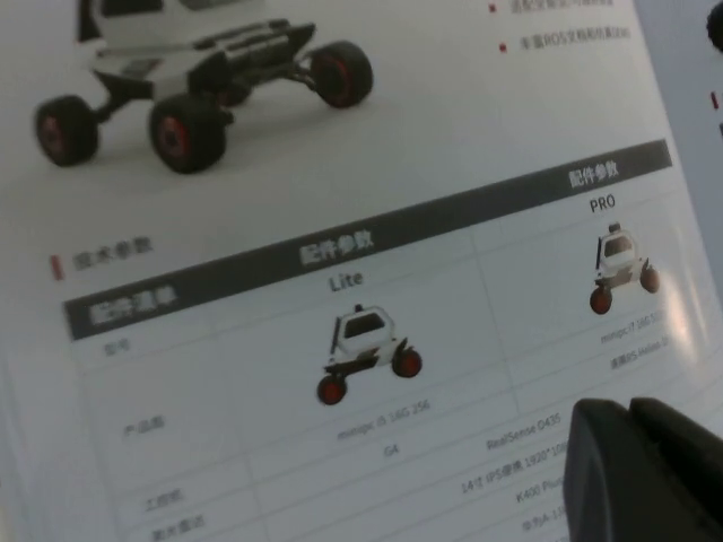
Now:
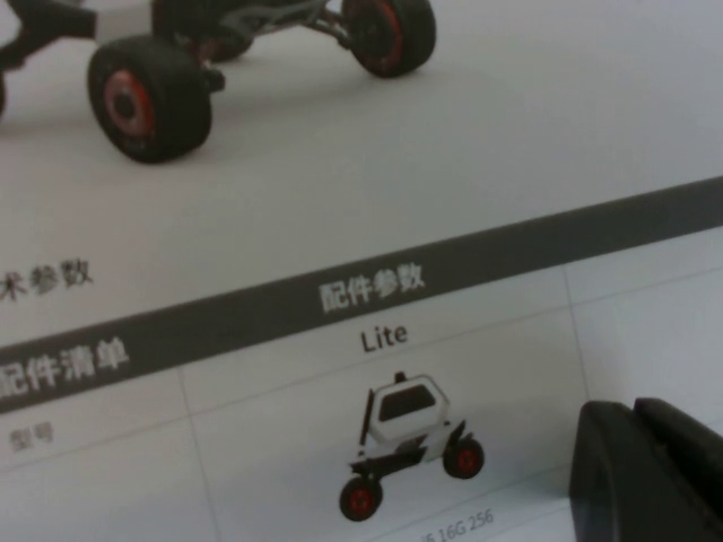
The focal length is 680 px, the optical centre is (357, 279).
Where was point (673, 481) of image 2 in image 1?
on the gripper
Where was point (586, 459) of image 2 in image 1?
on the gripper
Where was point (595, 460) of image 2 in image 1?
on the gripper
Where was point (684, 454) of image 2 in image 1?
on the gripper
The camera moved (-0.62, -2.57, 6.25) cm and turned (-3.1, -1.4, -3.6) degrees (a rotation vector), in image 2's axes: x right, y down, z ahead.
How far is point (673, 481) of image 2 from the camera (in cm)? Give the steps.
In image 1: it moves with the camera, so can't triangulate
Depth: about 8.4 cm
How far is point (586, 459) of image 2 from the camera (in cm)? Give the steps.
In image 1: it moves with the camera, so can't triangulate
Depth: about 10.6 cm
